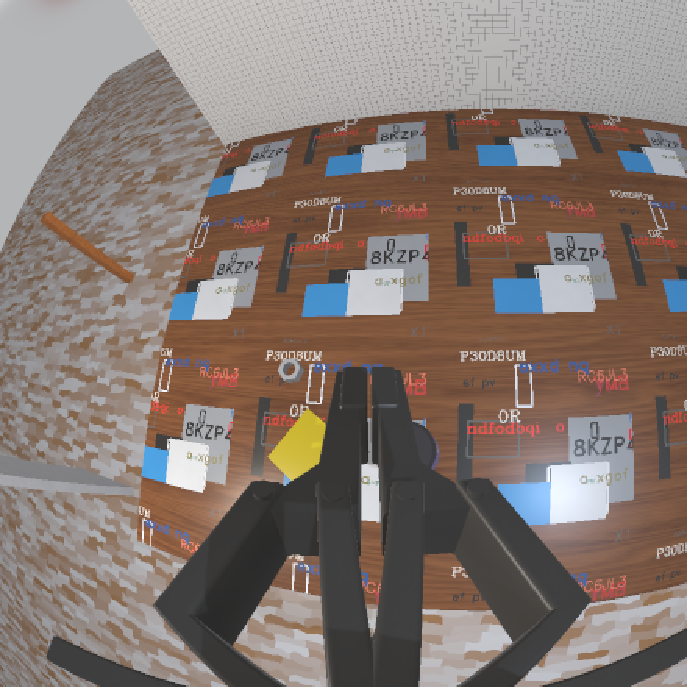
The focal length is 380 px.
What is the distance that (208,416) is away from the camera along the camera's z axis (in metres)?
0.592

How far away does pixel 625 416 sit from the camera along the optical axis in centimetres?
41.4

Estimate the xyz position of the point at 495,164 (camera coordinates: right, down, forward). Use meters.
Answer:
(0.277, -0.329, 0.599)

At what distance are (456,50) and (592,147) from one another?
328 mm

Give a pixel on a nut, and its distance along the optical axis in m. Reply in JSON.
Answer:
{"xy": [295, 373], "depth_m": 0.554}

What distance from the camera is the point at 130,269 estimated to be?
1.944 meters

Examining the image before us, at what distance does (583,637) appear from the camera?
0.827 meters

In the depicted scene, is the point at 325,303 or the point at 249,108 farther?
the point at 249,108

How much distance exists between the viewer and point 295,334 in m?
0.594

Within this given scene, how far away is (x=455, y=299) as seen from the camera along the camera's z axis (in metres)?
0.540

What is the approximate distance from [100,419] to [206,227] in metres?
1.488

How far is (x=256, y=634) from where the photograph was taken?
1.138 meters

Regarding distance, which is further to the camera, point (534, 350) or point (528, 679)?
point (528, 679)

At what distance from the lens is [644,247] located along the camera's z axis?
1.549 ft

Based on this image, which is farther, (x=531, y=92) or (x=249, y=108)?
(x=249, y=108)

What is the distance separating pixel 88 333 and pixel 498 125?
226.0cm

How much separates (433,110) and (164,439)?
2.759 feet

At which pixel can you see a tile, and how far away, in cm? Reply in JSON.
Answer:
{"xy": [300, 445], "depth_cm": 53.1}

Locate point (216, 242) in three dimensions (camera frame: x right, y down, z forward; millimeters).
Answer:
(-259, -200, 714)
